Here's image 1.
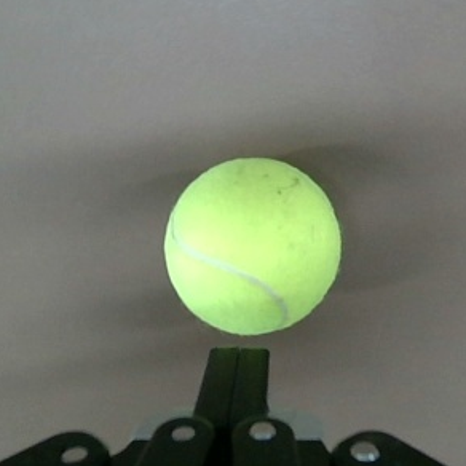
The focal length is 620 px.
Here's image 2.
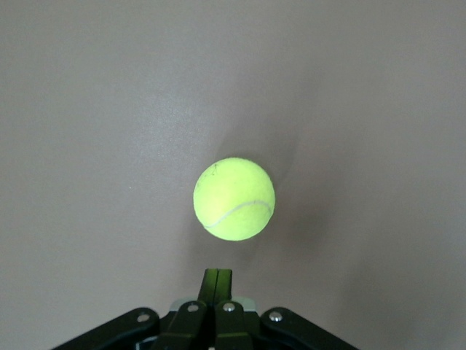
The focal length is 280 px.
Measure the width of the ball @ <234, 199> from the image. Approximately 5.6 centimeters
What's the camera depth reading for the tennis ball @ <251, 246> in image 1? Approximately 17.7 centimeters
